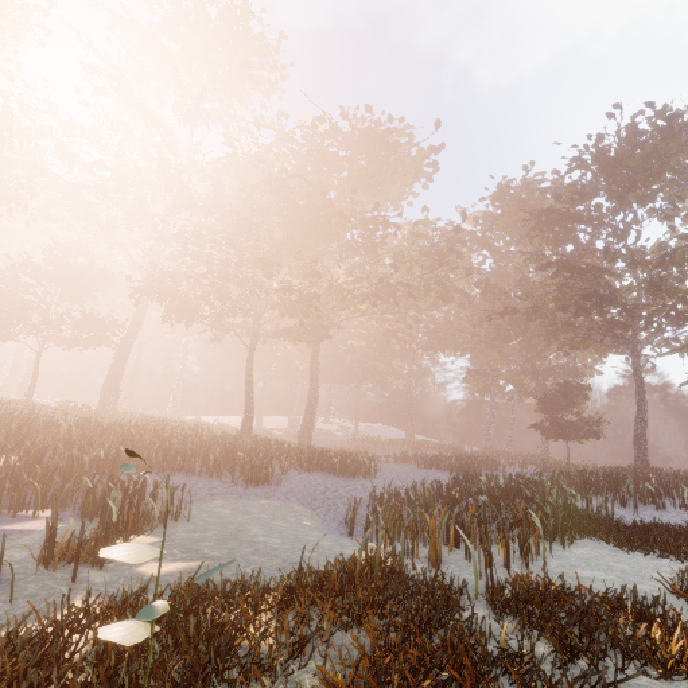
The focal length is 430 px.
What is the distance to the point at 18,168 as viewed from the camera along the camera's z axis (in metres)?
29.9

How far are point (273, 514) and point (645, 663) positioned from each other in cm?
1227

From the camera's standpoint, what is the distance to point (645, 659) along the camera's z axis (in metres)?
4.87

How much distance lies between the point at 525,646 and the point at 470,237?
178ft

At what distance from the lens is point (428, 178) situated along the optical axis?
158ft

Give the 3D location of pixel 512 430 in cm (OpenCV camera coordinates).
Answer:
(2167, 1089, 5503)

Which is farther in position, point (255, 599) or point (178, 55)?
point (178, 55)

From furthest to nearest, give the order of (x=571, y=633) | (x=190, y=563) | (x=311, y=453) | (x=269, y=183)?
(x=269, y=183), (x=311, y=453), (x=190, y=563), (x=571, y=633)

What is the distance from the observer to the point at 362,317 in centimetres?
5023

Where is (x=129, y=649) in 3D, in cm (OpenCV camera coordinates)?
(-212, 302, 448)

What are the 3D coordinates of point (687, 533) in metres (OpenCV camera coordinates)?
(9.19, 5.04, 11.44)

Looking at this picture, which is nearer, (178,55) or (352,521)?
(352,521)

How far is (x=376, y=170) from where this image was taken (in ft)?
142

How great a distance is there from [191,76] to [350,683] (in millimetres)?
47893

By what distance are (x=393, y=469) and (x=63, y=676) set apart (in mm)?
29798

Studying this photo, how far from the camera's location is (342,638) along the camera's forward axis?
497cm

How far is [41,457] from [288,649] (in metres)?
13.9

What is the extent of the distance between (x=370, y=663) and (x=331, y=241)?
32662mm

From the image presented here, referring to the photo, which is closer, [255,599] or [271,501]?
[255,599]

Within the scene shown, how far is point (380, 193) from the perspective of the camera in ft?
147

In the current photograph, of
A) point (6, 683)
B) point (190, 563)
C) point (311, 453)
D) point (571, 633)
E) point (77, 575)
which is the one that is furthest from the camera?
point (311, 453)

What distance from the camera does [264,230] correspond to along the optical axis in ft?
116

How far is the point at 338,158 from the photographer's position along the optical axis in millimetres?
42354
